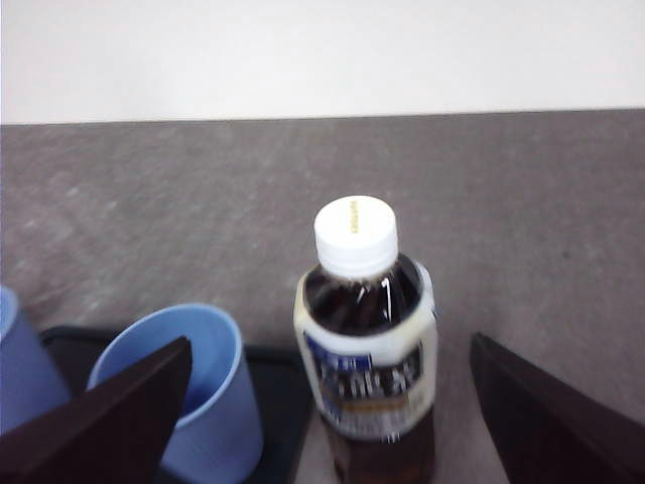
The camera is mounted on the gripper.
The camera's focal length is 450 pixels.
Input: Which is farther out, the dark oolong tea bottle at (368, 353) or pixel (552, 167)?
Output: It would be pixel (552, 167).
Input: Check if pixel (596, 257) is closer to camera than pixel (340, 182).
Output: yes
Input: Is it the case that pixel (599, 399) is closer to the camera than pixel (600, 232)?
Output: yes
